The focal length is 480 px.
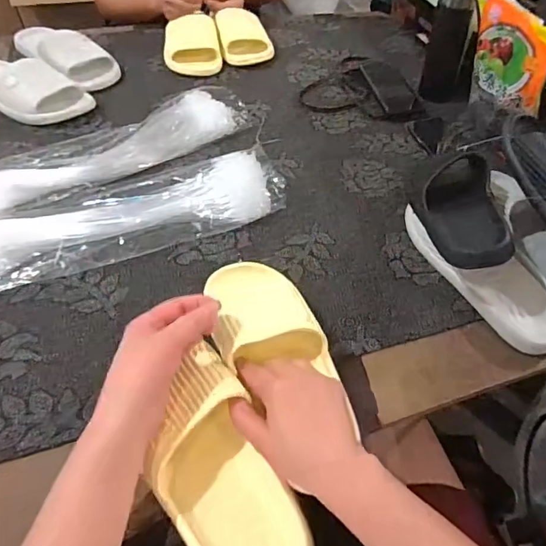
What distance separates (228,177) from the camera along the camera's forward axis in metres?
0.67

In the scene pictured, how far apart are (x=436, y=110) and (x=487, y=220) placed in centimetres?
42.6

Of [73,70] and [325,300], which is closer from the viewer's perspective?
[325,300]

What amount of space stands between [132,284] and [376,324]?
0.961 ft

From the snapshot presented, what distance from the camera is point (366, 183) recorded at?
0.71 m

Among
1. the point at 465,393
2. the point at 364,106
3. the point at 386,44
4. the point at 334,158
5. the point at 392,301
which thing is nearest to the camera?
the point at 465,393

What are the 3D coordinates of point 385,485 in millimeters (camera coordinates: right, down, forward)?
(94, 171, 406)

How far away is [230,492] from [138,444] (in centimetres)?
9.3

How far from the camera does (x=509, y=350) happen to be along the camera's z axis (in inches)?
20.85

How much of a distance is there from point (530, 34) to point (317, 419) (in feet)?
1.95

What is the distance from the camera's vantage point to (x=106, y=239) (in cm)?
62.5

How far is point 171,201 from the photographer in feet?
2.16

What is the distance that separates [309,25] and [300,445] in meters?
0.98

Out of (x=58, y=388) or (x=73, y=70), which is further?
(x=73, y=70)

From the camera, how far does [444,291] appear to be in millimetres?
574

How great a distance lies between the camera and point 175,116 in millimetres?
757

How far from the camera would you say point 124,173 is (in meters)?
0.71

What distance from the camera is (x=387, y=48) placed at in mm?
977

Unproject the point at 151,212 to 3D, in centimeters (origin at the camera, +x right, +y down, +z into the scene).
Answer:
(-15.7, -8.3, 65.0)

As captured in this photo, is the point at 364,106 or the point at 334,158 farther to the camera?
the point at 364,106

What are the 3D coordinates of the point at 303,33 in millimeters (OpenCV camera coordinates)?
(70, -548, 1029)

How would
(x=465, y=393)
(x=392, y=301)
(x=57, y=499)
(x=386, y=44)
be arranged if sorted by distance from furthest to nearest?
(x=386, y=44), (x=392, y=301), (x=465, y=393), (x=57, y=499)

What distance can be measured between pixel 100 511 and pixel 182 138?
1.701ft
